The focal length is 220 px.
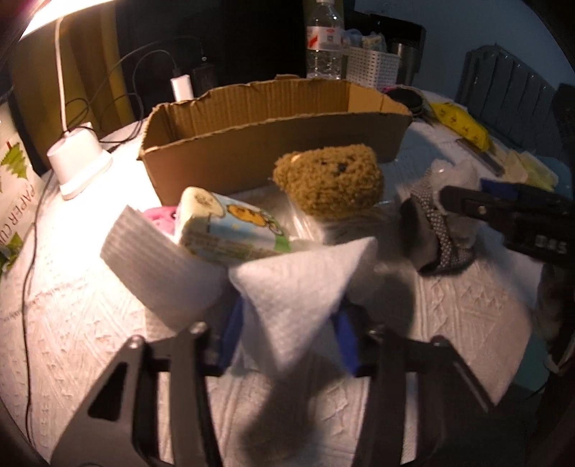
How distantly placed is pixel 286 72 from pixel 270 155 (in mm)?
833

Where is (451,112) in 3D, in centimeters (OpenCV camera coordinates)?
(32.9, -23.7, 29.2)

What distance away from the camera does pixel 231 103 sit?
229 millimetres

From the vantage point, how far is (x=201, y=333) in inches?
2.88

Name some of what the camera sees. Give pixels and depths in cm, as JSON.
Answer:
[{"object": "folded white paper towel", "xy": [298, 283], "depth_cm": 9.8}, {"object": "brown shaggy sponge", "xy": [331, 179], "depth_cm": 12.3}, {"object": "open brown cardboard box", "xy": [272, 132], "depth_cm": 15.0}]

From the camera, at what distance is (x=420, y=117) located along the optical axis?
339 mm

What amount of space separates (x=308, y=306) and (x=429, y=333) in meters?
0.098

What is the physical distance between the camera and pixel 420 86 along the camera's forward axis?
136.9cm

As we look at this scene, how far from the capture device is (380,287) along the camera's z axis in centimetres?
13.9

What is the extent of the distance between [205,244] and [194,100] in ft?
0.665

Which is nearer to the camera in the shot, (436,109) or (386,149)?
(386,149)

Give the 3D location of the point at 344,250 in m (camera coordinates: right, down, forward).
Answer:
(0.030, 0.009, 0.109)

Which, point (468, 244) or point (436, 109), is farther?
point (436, 109)

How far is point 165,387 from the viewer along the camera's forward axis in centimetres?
9.3

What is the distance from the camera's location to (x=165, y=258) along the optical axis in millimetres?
97

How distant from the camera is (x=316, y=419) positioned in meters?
0.088

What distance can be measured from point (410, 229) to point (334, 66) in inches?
13.42

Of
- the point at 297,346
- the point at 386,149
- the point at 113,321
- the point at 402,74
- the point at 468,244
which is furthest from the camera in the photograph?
the point at 402,74
